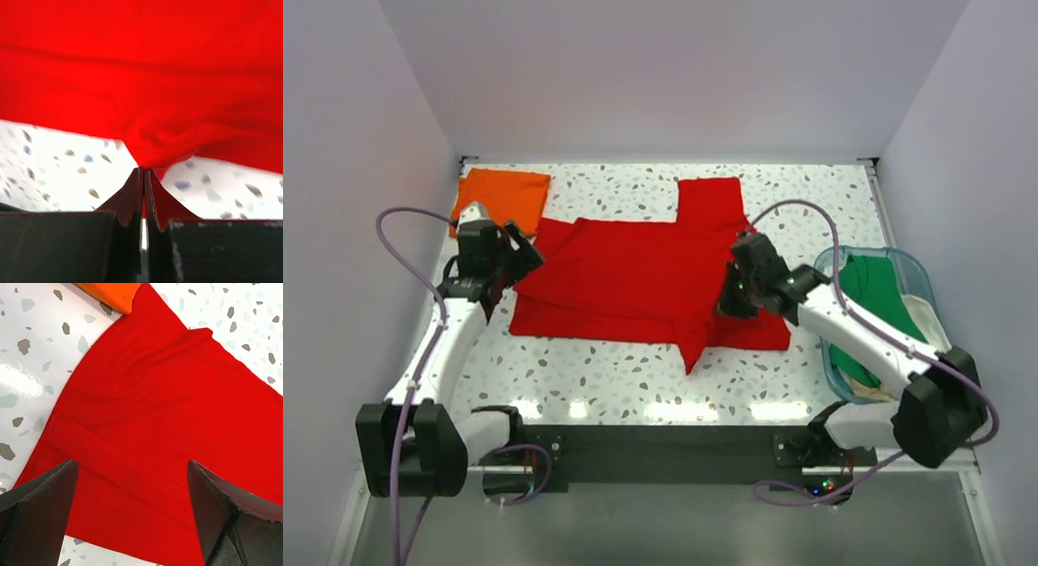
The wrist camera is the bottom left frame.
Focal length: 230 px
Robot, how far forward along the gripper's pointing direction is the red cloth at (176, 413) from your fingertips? Approximately 146 millimeters
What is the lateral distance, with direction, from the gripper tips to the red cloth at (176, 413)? 53 millimeters to the right
